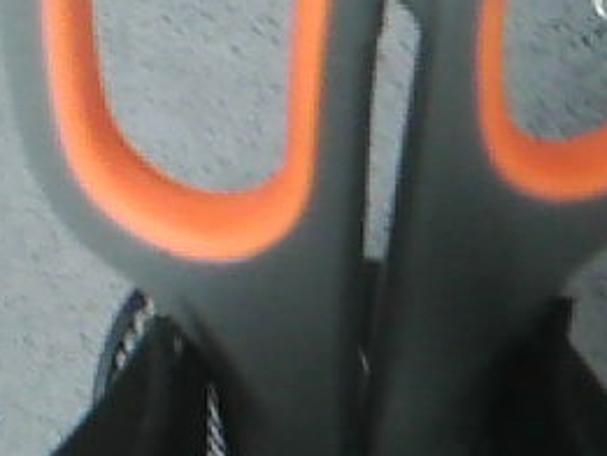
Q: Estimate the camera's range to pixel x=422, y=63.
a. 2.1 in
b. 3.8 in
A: b
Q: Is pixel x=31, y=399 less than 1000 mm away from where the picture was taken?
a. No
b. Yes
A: b
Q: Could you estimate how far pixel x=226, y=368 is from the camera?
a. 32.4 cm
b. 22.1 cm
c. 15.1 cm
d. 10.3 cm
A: d
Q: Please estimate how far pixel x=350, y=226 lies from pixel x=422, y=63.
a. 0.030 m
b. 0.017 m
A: b
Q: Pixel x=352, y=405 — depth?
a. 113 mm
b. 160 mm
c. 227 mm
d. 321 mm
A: a
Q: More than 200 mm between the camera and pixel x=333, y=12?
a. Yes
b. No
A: b
